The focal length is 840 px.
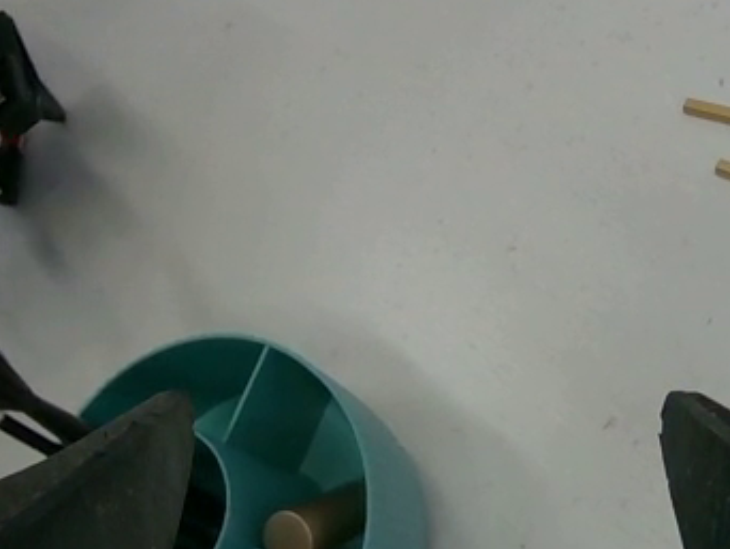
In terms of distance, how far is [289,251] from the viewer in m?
0.470

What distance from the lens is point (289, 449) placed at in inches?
14.74

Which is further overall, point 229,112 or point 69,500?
point 229,112

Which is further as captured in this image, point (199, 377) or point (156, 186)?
point (156, 186)

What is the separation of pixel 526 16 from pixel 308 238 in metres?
0.178

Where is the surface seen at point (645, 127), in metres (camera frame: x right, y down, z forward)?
(0.144, -0.076, 0.422)

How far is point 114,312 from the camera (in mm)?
496

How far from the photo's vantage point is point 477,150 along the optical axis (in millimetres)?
453

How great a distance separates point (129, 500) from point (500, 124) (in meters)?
0.368

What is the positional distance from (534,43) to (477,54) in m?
0.033

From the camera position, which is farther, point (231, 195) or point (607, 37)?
point (231, 195)

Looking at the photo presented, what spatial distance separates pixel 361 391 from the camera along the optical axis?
42.2 centimetres

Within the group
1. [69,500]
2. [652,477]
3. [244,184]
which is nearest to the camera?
[69,500]

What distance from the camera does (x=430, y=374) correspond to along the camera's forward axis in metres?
0.412

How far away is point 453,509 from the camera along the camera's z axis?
1.257 ft

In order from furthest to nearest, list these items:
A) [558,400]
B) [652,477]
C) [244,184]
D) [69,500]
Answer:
[244,184] → [558,400] → [652,477] → [69,500]

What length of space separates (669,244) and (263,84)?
0.266 metres

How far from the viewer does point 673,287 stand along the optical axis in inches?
15.18

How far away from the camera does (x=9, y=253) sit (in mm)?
545

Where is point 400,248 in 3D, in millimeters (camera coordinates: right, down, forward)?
(19, -14, 446)

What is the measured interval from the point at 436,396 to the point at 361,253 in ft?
0.301

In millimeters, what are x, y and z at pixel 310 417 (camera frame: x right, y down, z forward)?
(-24, 64, 381)

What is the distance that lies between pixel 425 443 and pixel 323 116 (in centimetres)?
20.6
